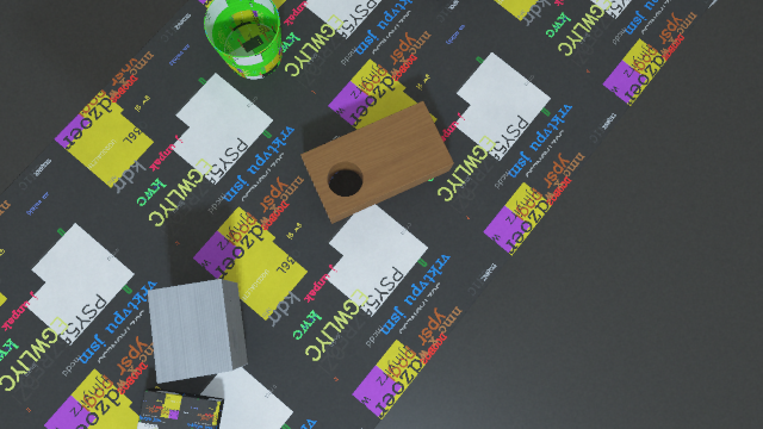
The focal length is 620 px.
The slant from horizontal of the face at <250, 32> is 0 deg.
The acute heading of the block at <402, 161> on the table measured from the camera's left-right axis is 25 deg.
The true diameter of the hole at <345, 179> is 42 millimetres.
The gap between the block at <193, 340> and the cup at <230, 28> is 250 millimetres.
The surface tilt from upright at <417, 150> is 90 deg.
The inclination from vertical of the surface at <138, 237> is 90 deg.
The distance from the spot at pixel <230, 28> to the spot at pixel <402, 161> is 276 millimetres.
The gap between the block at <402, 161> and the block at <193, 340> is 133 millimetres.
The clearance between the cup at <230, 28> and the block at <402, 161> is 118 millimetres.
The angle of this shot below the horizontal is 81 deg.
